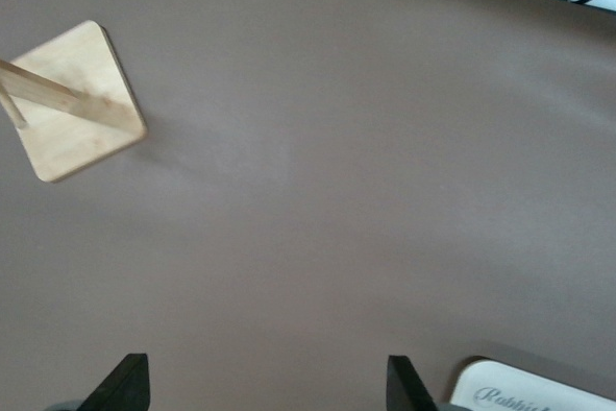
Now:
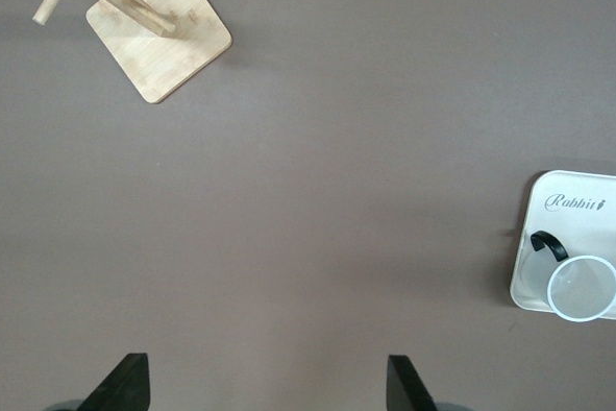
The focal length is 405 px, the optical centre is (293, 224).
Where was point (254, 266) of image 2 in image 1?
hidden
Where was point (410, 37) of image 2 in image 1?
[344, 170]
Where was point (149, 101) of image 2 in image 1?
[42, 179]
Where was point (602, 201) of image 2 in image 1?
[546, 409]
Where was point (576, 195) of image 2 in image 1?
[515, 395]
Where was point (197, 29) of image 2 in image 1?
[109, 114]
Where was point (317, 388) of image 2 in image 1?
out of view
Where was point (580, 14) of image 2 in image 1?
[542, 186]
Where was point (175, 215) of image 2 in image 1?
[45, 310]
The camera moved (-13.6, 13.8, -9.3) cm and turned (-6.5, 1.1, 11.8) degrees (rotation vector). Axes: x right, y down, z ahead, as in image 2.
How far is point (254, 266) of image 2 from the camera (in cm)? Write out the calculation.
Match in image 1: hidden, so can't triangulate
Estimated depth ≈ 65.7 cm
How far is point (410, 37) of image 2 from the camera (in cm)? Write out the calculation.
Match in image 1: (344, 170)
Lens distortion: small
Corrected for the turn = (344, 170) rotated by (6.5, -1.1, -11.8) degrees = (320, 114)
Parallax in x = 320 - 410 = -90 px
Pixels from centre = 320 - 293 = 27 px
Depth = (focal length * move right - pixels from centre * move ahead) / parallax = (405 * (-13.6) - 27 * (-9.3)) / (-90) = (-5508 - (-251.1)) / (-90) = -5256.9 / (-90) = 58.4 cm
